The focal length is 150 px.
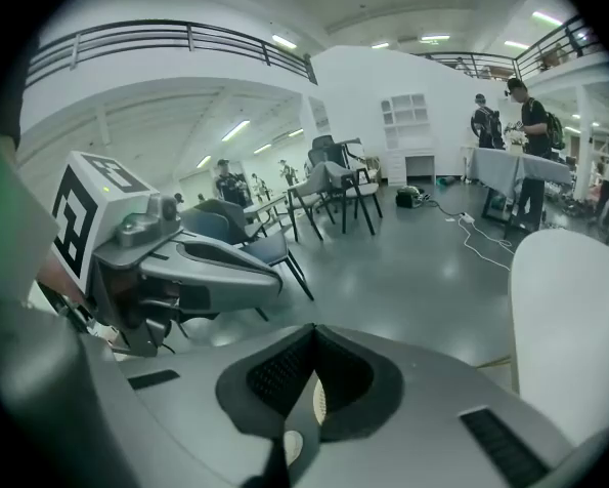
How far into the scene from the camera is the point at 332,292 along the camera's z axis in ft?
3.565

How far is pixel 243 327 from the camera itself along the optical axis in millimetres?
1032

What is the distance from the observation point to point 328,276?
1251mm

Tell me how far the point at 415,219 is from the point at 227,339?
222.1 cm

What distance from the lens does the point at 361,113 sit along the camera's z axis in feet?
9.454

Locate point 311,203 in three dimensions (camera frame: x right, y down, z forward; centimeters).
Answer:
(7.9, -46.1, 172.4)

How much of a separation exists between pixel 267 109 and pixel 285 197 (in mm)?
2862

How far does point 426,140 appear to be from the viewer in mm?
2491

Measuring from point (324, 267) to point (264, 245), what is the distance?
599 mm

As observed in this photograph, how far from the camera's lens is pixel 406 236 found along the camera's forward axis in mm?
1366

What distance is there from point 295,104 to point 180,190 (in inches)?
187.98

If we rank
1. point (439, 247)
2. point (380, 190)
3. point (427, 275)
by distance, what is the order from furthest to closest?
point (380, 190)
point (439, 247)
point (427, 275)

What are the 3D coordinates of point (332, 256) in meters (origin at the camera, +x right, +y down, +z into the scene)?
(0.267, 0.124, 1.468)

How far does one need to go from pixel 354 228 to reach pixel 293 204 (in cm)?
80.1

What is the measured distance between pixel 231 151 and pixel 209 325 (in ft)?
18.943

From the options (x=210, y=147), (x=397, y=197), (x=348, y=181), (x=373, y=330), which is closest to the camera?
(x=373, y=330)

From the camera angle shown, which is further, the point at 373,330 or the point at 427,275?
the point at 427,275

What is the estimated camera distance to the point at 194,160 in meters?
4.290

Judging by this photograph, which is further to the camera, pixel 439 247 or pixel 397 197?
pixel 397 197

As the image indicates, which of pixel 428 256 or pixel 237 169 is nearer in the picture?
pixel 428 256

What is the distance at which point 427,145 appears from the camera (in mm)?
2525

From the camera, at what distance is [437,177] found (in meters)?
2.773

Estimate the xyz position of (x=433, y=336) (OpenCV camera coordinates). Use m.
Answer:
(0.657, 0.477, 0.568)
